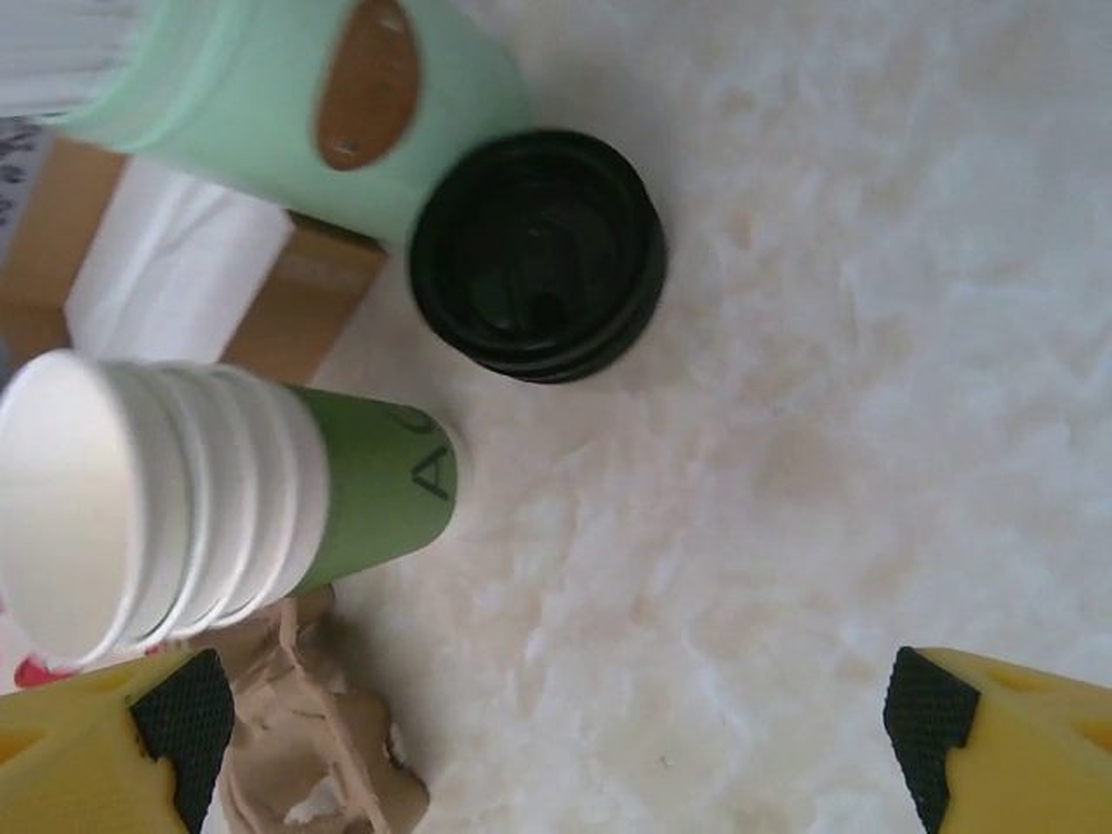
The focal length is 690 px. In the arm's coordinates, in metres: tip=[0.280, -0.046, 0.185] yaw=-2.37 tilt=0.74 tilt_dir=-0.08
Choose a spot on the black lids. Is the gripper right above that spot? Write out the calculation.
Black lids: at (541, 256)
Where the gripper would land: (806, 558)
Error right in the image ≈ -0.086 m
Error up in the image ≈ 0.113 m
Image right, in the arm's axes = (cos(yaw), sin(yaw)) = (cos(-2.37), sin(-2.37)) = (-0.717, -0.697)
Image up, in the arm's axes = (-sin(yaw), cos(yaw)) = (0.697, -0.717)
Move = error right × image right + error up × image up = -0.086 × (-0.717, -0.697) + 0.113 × (0.697, -0.717) = (0.140, -0.021) m
Target = tip + move = (0.280, -0.046) + (0.140, -0.021) = (0.420, -0.067) m
Distance to move = √(0.140² + (-0.021)²) = 0.142 m
Lined up (within 0.02 m)? 0.142 ≥ 0.02, so no
